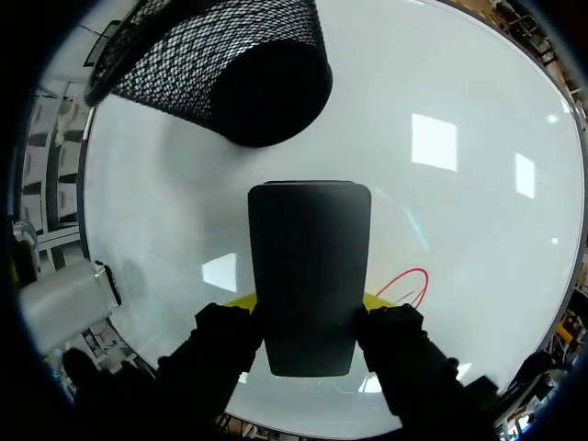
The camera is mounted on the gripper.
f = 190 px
[request] Does the black eraser stretch wider than 2.7 cm? Reply YES or NO.
[reply] YES
[request] What's the distance to the black eraser from the camera position? (in centimeters) Leave out the unit.
[reply] 7.8
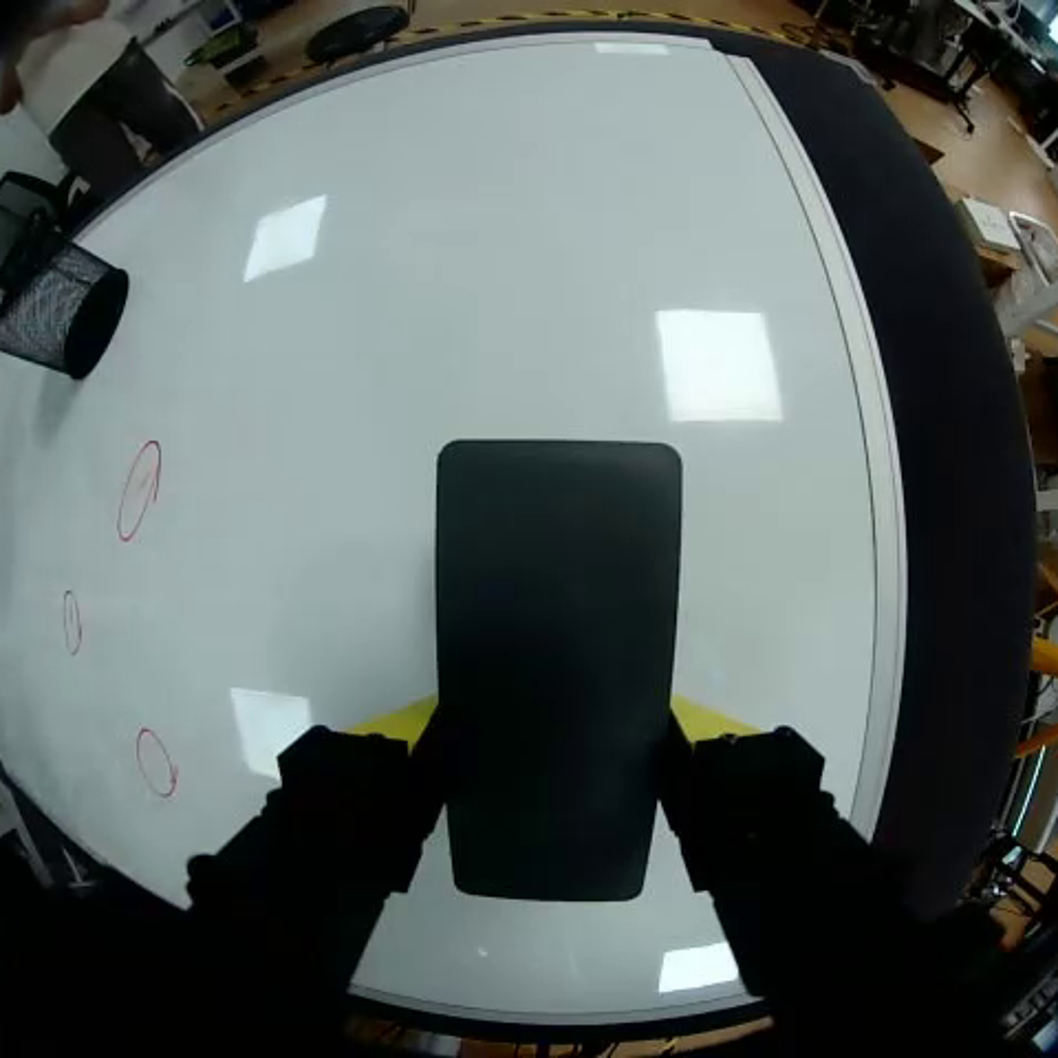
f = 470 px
[request] What's the distance to the black eraser from the camera position? (in centimeters) Leave out the unit.
[reply] 8.9
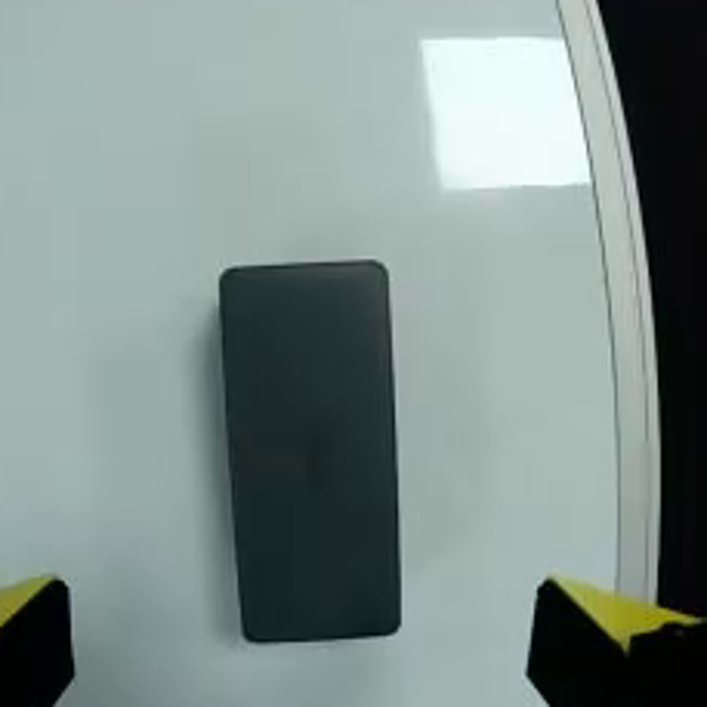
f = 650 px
[request] What's the distance to the eraser from the camera position? (in centimeters) Leave out the unit.
[reply] 17.7
